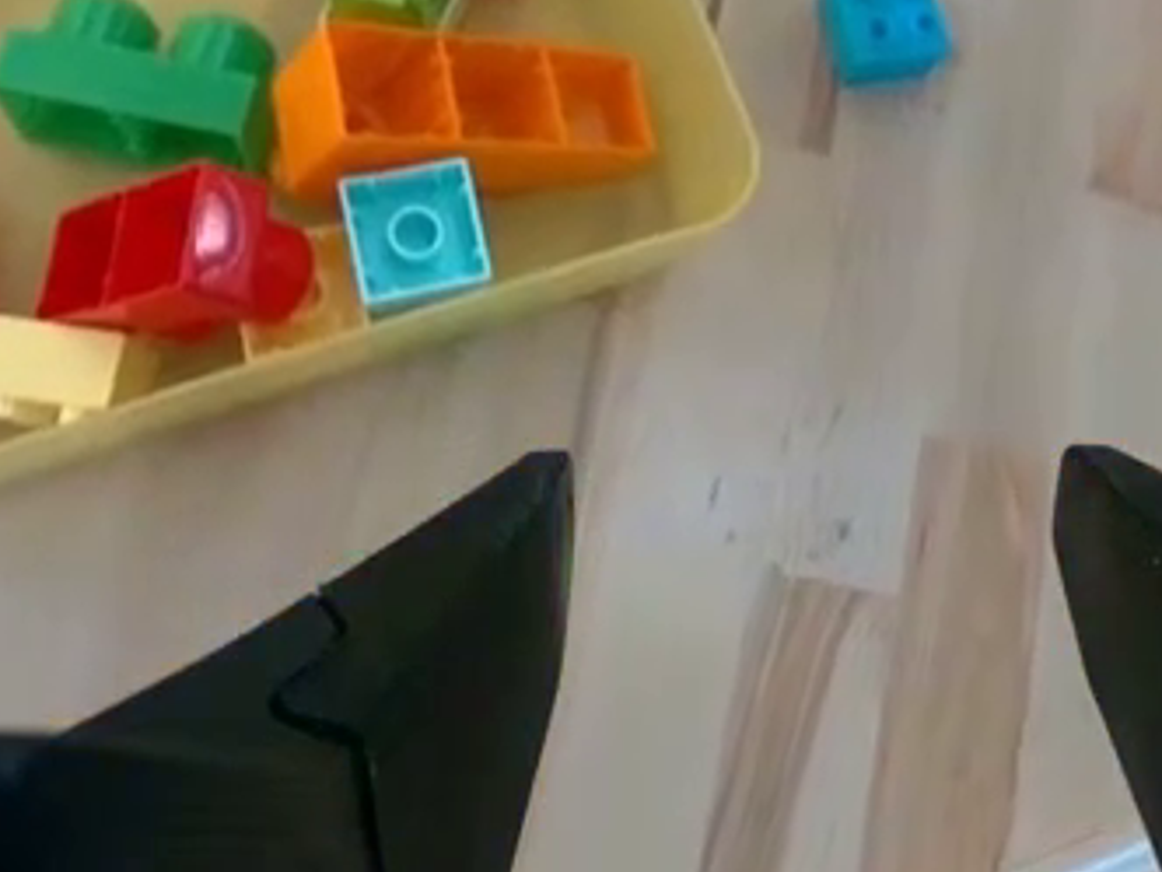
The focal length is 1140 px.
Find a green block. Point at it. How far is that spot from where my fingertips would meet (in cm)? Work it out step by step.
Where the fingertips would meet: at (828, 492), depth ≈ 11.0 cm
Green block: at (103, 96), depth ≈ 29.0 cm
Forward = object depth - fingertip depth = 29.0 - 11.0 = 18.0 cm
Right of the fingertips ≈ -17.0 cm
Down from the fingertips ≈ -7.0 cm
Distance = √(forward² + right² + down²) = √(18.0² + (-17.0)² + (-7.0)²) = 25.7 cm
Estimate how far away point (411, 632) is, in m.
0.068
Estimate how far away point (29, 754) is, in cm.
3.5
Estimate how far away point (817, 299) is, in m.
0.350
